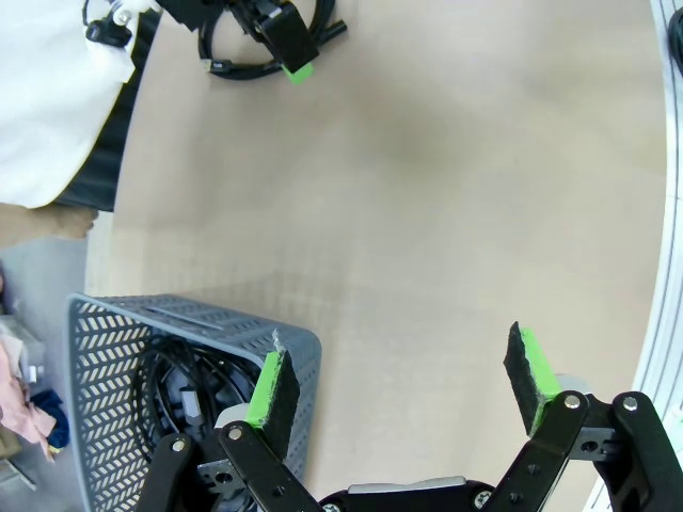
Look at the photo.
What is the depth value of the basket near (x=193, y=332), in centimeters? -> The camera is 25.6 centimeters from the basket near (x=193, y=332).
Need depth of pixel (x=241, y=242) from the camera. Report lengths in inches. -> Approximately 14.8 inches.
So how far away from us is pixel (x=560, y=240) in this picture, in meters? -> I'd estimate 0.299 meters.
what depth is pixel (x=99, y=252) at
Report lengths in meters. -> Roughly 1.577 meters.
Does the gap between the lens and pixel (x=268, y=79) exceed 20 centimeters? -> yes
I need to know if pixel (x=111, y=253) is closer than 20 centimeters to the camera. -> no
